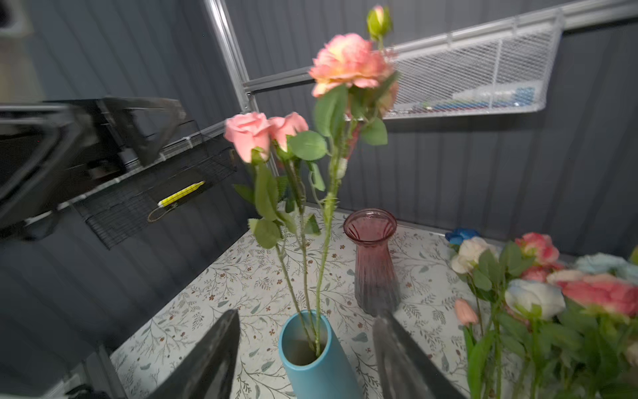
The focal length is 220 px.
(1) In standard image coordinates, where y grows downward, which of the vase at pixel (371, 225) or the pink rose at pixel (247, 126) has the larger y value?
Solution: The vase
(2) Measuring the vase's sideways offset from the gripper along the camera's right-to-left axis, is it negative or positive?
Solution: Negative
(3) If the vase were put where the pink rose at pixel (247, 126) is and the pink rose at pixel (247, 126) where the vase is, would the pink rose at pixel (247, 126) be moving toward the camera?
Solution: No
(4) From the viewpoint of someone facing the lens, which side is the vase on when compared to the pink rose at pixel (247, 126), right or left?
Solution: Left
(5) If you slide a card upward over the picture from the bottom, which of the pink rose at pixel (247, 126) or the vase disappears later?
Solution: The pink rose
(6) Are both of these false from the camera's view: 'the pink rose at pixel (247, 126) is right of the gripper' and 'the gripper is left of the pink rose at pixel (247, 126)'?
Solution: Yes
